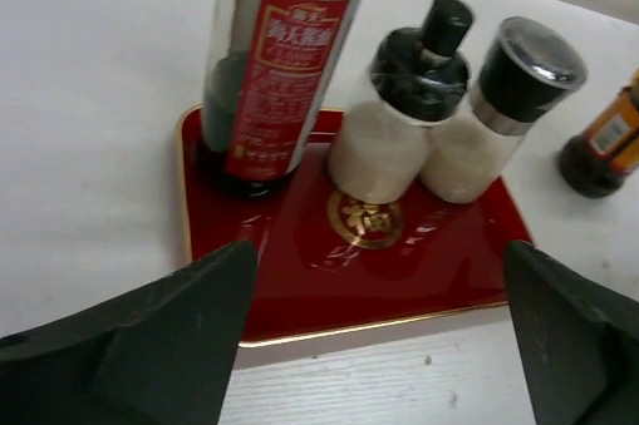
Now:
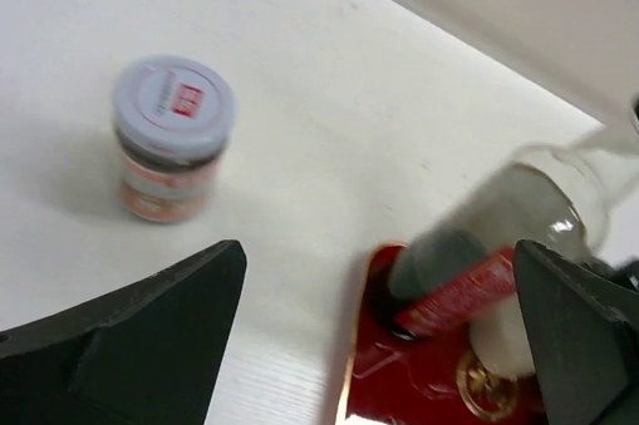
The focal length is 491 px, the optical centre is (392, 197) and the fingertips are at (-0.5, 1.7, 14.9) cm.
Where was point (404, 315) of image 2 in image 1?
[232, 160]
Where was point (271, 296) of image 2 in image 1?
[75, 200]
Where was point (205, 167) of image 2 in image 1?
out of view
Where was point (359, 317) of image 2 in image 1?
[190, 188]
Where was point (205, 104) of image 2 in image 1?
out of view
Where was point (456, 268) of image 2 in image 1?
[243, 63]
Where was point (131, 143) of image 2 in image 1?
out of view
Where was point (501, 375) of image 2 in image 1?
[377, 201]
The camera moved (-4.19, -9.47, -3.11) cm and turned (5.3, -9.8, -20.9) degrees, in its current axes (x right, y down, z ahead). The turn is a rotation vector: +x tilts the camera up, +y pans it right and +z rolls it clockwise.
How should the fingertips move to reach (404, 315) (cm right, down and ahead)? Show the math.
Same point in image 1: (232, 160)
Lens distortion: small
With the camera's turn undone = (232, 160) rotated by (-5.3, 9.8, 20.9) degrees = (334, 168)
Parallax in y = 168 − 315 = -147 px
Pixels from centre = 168 − 197 = -29 px
Depth = (focal length × move down − pixels from centre × move ahead) / parallax = (491 × (-9.47) − (-29) × (-3.11)) / (-147) = (-4649.77 − 90.19) / (-147) = -4739.96 / (-147) = 32.2 cm
Right of the camera = (x − centre x) × depth / focal length = (404 − 392) × 32.2 / 491 = 0.8 cm
Down from the camera = (y − centre y) × depth / focal length = (315 − 197) × 32.2 / 491 = 7.7 cm
Offset = (right, down, depth) − fingertips = (0.8, 7.7, 32.2) − (-0.5, 1.7, 14.9) = (1.3, 6.0, 17.3) cm
Would the fingertips close on that exact spot? no
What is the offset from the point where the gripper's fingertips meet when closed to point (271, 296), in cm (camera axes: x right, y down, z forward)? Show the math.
Same point in image 1: (75, 200)
Lens distortion: small
With the camera's turn undone = (75, 200) rotated by (-5.3, 9.8, 20.9) degrees = (192, 153)
Parallax in y = 153 − 296 = -143 px
Pixels from centre = 153 − 197 = -44 px
Depth = (focal length × move down − pixels from centre × move ahead) / parallax = (491 × (-9.47) − (-44) × (-3.11)) / (-143) = (-4649.77 − 136.84) / (-143) = -4786.61 / (-143) = 33.5 cm
Right of the camera = (x − centre x) × depth / focal length = (271 − 392) × 33.5 / 491 = -8.3 cm
Down from the camera = (y − centre y) × depth / focal length = (296 − 197) × 33.5 / 491 = 6.8 cm
Offset = (right, down, depth) − fingertips = (-8.3, 6.8, 33.5) − (-0.5, 1.7, 14.9) = (-7.8, 5.1, 18.6) cm
Would the fingertips close on that exact spot? no
